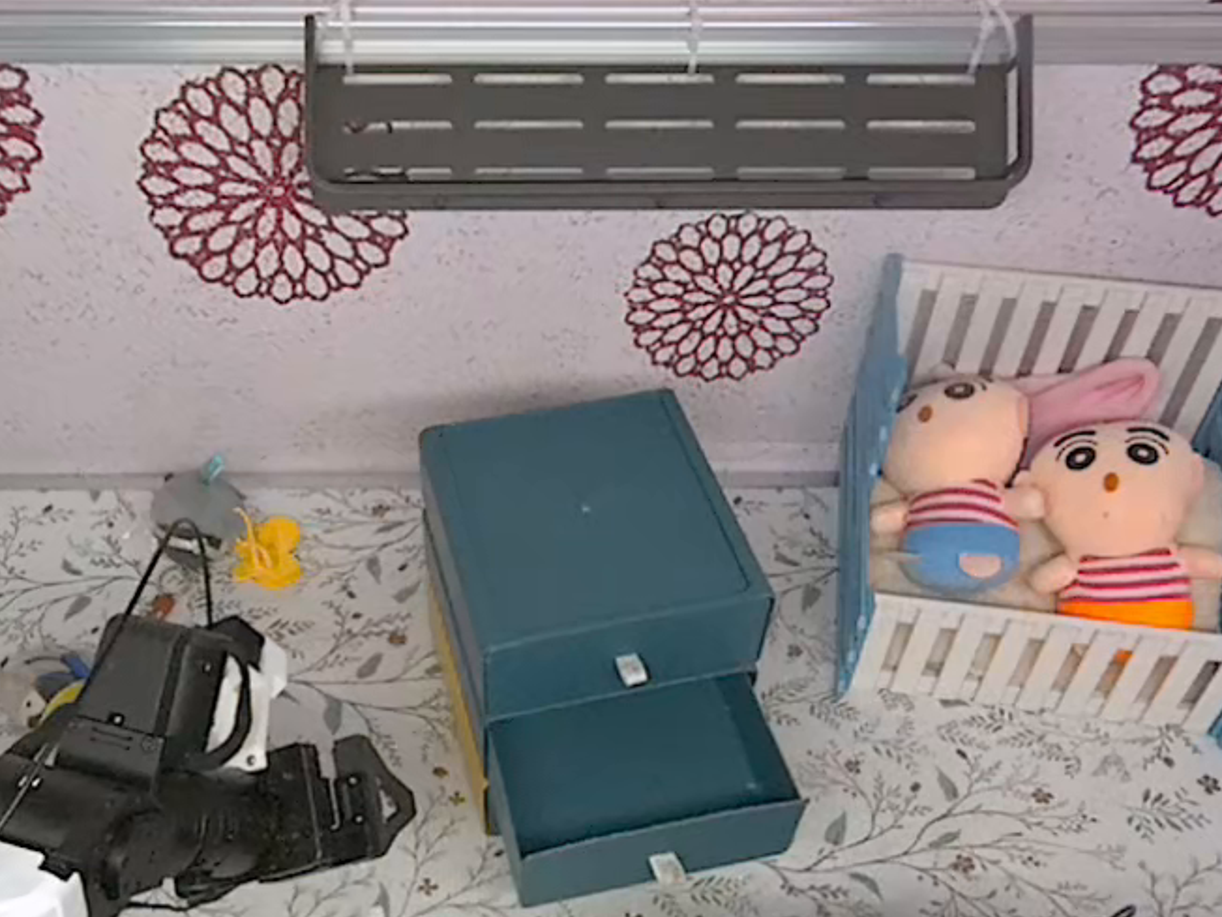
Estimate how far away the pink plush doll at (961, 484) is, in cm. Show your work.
Real span ≈ 17.6 cm
Edges: (961, 372), (961, 595)
Span in pixels = 595 - 372 = 223 px
Focal length ≈ 1390 px
Distance from the camera = focal length · real span / span in pixels = 1390 · 17.6 / 223 = 109.7 cm
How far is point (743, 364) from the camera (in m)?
1.21
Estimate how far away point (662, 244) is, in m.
1.12
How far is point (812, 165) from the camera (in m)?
0.96
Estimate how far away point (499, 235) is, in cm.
110.0
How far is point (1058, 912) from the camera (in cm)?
97.8
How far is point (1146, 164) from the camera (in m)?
1.06
